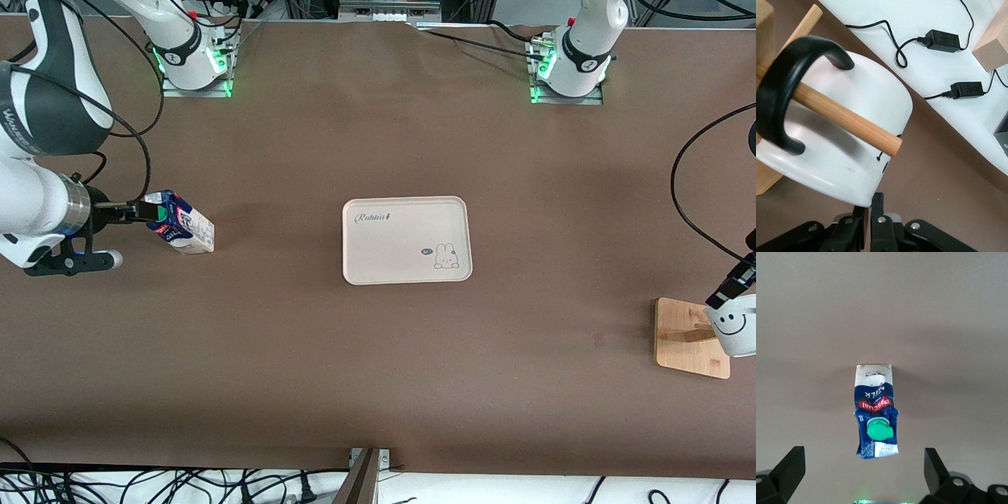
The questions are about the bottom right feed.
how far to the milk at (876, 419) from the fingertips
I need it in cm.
11.0 cm from the fingertips.
